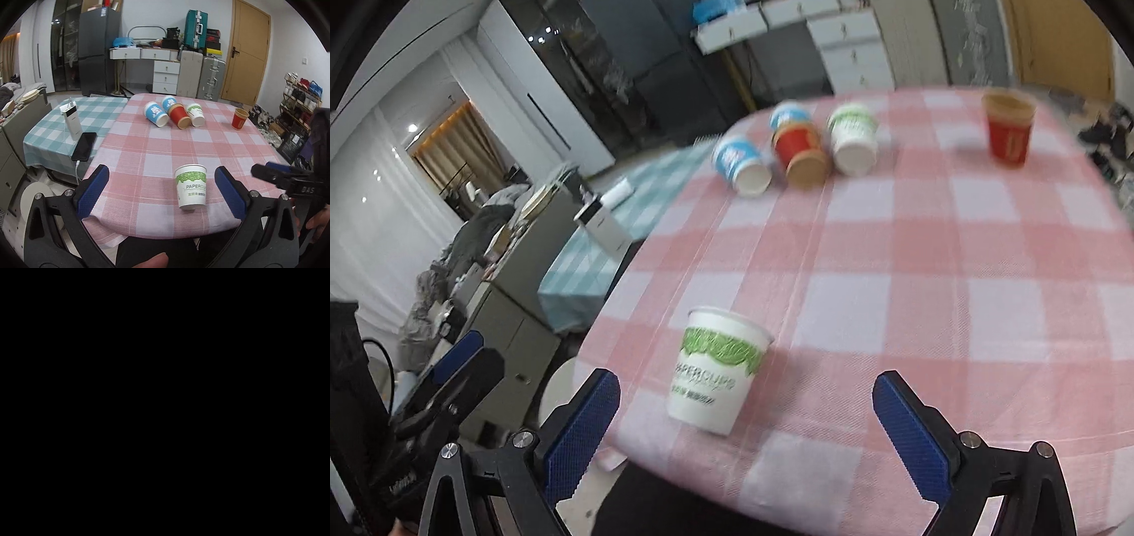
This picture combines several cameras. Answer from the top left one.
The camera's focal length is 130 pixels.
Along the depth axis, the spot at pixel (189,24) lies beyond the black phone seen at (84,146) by 82.1 centimetres.
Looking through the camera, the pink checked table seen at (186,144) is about 41.3 centimetres away.
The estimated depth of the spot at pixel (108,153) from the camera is 34.8 centimetres.
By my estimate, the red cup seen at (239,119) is 48.5 centimetres from the camera.
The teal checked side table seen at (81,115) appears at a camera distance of 67.3 centimetres.
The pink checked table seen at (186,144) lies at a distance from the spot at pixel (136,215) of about 27.0 centimetres.
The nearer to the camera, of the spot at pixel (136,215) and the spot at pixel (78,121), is the spot at pixel (136,215).
